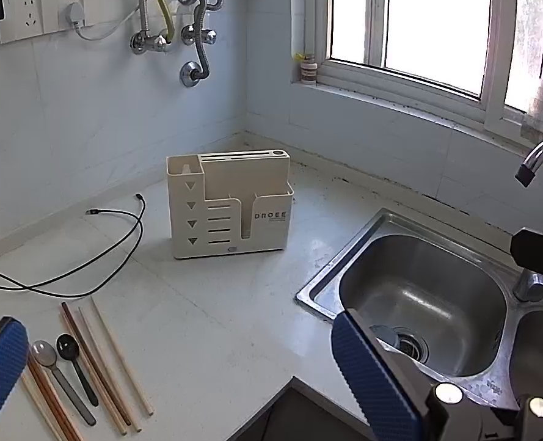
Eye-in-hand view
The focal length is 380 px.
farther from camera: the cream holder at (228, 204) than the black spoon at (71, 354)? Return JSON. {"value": true}
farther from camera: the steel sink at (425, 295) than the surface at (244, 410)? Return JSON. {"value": true}
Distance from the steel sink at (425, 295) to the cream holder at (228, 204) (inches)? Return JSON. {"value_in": 20}
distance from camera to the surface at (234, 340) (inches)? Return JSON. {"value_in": 20}
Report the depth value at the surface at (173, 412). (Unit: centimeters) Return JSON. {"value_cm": 41}
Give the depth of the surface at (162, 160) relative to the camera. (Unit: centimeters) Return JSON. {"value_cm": 89}
